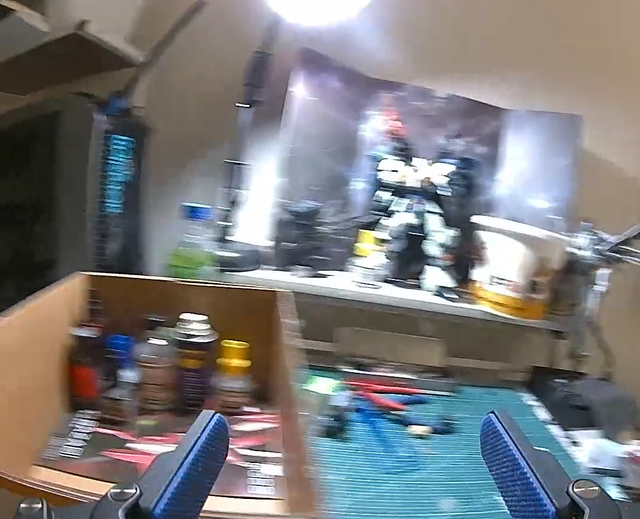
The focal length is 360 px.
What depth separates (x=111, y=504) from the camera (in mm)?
58

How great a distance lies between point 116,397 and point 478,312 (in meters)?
0.528

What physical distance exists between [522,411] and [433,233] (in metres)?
0.329

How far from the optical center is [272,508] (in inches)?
10.53

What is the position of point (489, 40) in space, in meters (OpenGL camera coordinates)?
(0.345, 0.496, -0.628)

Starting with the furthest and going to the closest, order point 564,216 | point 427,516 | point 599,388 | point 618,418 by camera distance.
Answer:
1. point 564,216
2. point 599,388
3. point 618,418
4. point 427,516

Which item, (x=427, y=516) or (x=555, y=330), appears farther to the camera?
(x=555, y=330)

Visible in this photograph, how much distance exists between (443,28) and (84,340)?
82.5cm

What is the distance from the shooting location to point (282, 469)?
0.320 metres

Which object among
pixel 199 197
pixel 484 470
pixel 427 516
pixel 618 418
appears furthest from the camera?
pixel 199 197

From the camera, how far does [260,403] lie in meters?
0.439

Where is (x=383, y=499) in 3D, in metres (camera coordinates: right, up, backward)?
(0.059, -0.234, -0.297)

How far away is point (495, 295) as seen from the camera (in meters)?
0.523

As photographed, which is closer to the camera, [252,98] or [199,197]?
[252,98]

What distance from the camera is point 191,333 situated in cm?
39.6

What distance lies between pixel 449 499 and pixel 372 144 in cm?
59.2

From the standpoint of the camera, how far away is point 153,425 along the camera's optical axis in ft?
1.165

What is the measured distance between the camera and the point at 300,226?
567mm

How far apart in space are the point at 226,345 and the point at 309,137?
36.5 centimetres

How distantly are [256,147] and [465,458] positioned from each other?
0.570 meters

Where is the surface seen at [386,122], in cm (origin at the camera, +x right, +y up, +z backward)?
(11.9, 26.4, -65.3)

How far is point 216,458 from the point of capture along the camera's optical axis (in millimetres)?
95
